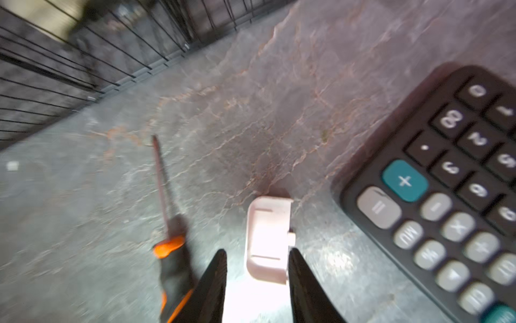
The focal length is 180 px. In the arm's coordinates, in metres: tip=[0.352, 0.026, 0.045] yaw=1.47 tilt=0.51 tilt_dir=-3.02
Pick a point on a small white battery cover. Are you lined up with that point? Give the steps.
Small white battery cover: pixel (268, 240)
Where the gripper would land: (258, 236)
Error right in the image ≈ 0.006 m
Error up in the image ≈ -0.003 m
Image right, in the arm's axes = (cos(yaw), sin(yaw)) = (cos(1.47), sin(1.47)) = (0.101, 0.995)
Image up, in the arm's axes = (-sin(yaw), cos(yaw)) = (-0.995, 0.101)
Move = error right × image right + error up × image up = 0.006 × (0.101, 0.995) + (-0.003) × (-0.995, 0.101) = (0.004, 0.006) m
Goal = tip + move = (0.352, 0.026) + (0.004, 0.006) = (0.356, 0.032) m
Length of the move = √(0.004² + 0.006²) = 0.007 m
Lined up (within 0.02 m)? 0.007 < 0.02, so yes
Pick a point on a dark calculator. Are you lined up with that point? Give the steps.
Dark calculator: pixel (447, 201)
Where the gripper would land: (258, 236)
Error right in the image ≈ 0.110 m
Error up in the image ≈ 0.025 m
Image right, in the arm's axes = (cos(yaw), sin(yaw)) = (cos(1.47), sin(1.47)) = (0.101, 0.995)
Image up, in the arm's axes = (-sin(yaw), cos(yaw)) = (-0.995, 0.101)
Move = error right × image right + error up × image up = 0.110 × (0.101, 0.995) + 0.025 × (-0.995, 0.101) = (-0.014, 0.112) m
Goal = tip + move = (0.352, 0.026) + (-0.014, 0.112) = (0.338, 0.138) m
Length of the move = √((-0.014)² + 0.112²) = 0.113 m
Lined up (within 0.02 m)? 0.113 ≥ 0.02, so no
